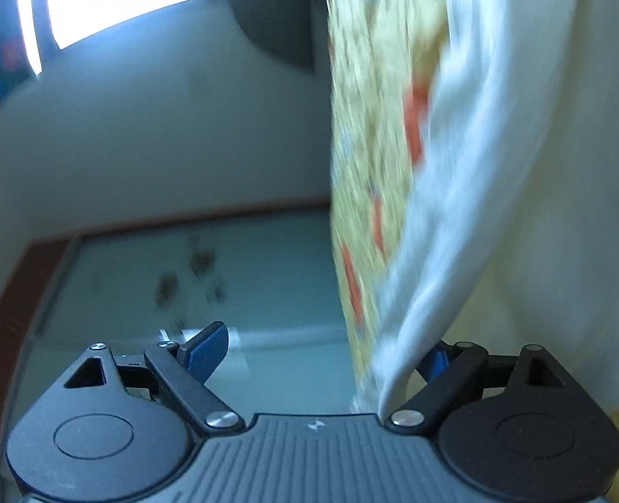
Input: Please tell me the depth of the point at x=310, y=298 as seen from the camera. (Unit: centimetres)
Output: About 128.5 cm.
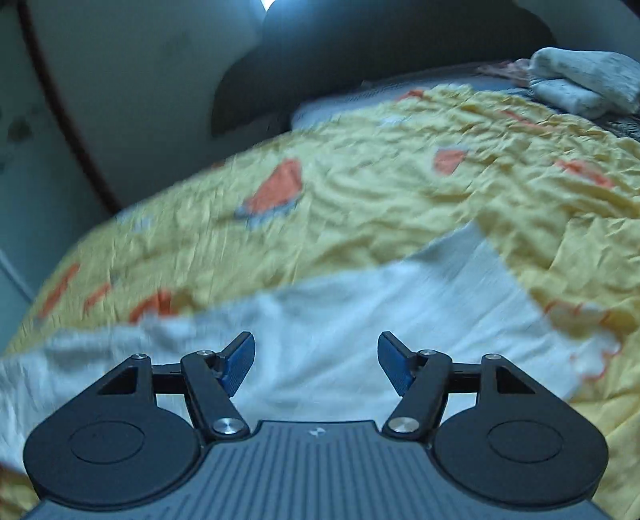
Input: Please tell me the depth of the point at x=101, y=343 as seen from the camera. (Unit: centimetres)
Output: About 25.3 cm.
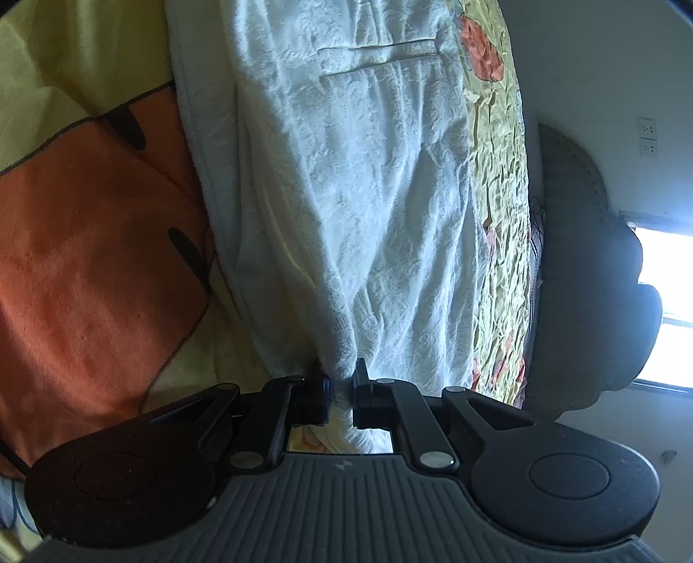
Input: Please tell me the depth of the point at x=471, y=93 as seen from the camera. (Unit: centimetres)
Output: About 27.2 cm.
